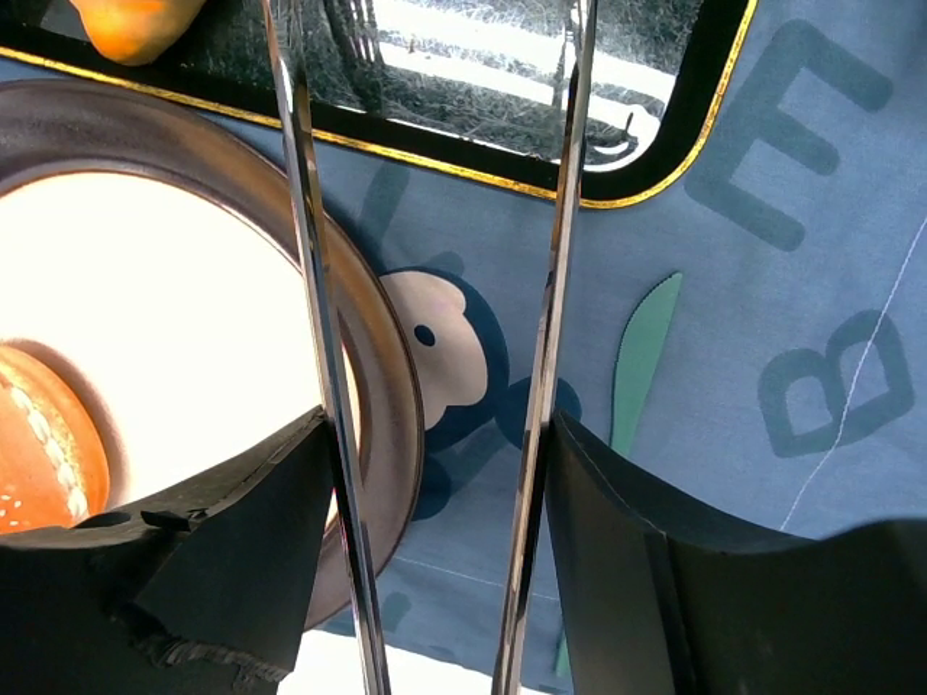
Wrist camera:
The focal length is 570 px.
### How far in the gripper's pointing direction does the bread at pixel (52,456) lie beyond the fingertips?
1.9 centimetres

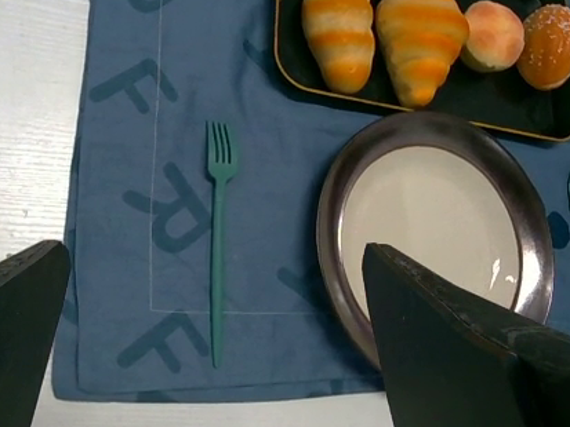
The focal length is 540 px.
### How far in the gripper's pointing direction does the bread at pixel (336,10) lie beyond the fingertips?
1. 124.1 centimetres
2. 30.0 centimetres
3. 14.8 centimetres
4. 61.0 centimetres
2. 30.0 centimetres

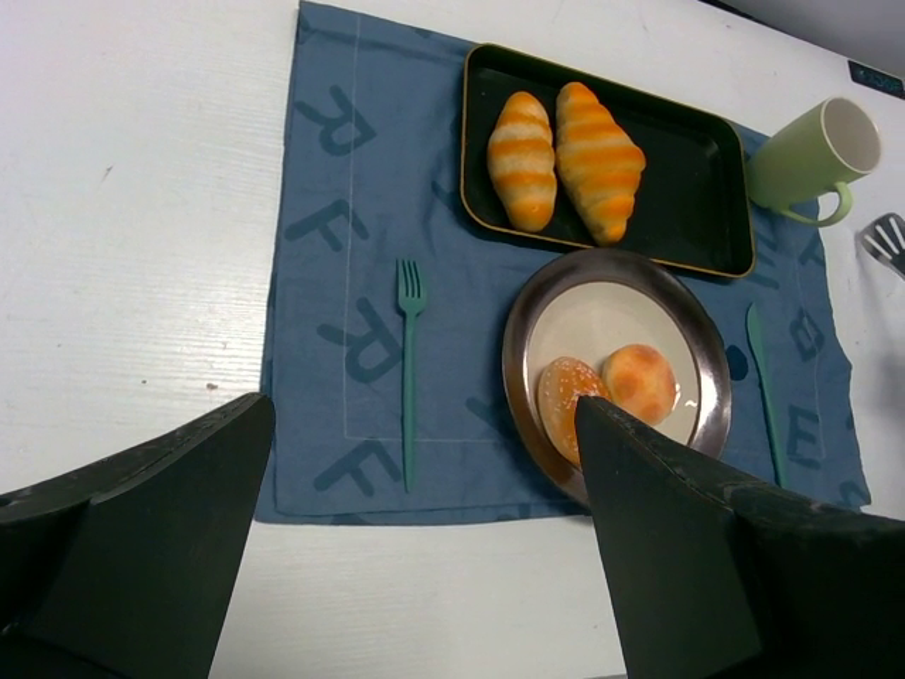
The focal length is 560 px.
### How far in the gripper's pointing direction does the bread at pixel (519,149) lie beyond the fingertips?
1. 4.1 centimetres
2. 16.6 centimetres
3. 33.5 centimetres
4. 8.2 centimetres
3. 33.5 centimetres

